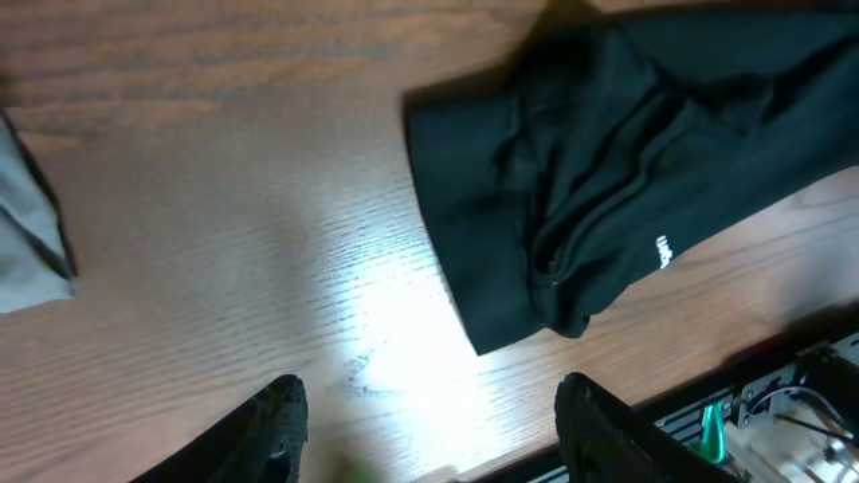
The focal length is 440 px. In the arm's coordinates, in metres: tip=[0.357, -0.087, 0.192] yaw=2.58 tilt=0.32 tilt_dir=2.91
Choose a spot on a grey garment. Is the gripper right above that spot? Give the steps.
Grey garment: at (36, 281)
Spot straight below the gripper: (334, 187)
Offset right in the image: about -0.159 m
Offset up in the image: about -0.035 m
Image right, in the arm's axes = (cos(yaw), sin(yaw)) = (cos(2.58), sin(2.58)) = (-0.846, 0.533)
Image up, in the arm's axes = (-sin(yaw), cos(yaw)) = (-0.533, -0.846)
Move = offset right * image right + offset up * image up = -0.159 * (-0.846, 0.533) + (-0.035) * (-0.533, -0.846) = (0.153, -0.055) m
Goal = tip + move = (0.357, -0.087) + (0.153, -0.055) = (0.510, -0.142) m
Distance to move = sqrt(0.153^2 + (-0.055)^2) = 0.163 m
Lined up (within 0.02 m)? 0.163 >= 0.02, so no
